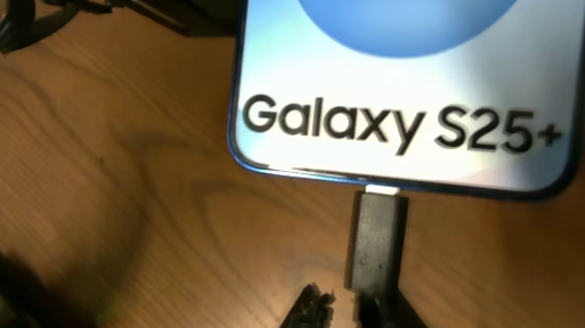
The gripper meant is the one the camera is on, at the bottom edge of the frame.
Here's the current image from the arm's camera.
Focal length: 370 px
vertical offset of the phone @ (413, 76) from the tool axis in the gripper's frame?
up: 6.0 centimetres

What's the left-right separation from the fingertips to the phone @ (413, 76)?
right: 1.4 centimetres

How far does the phone @ (413, 76) lie from the point of view of this shot?
7.1 centimetres

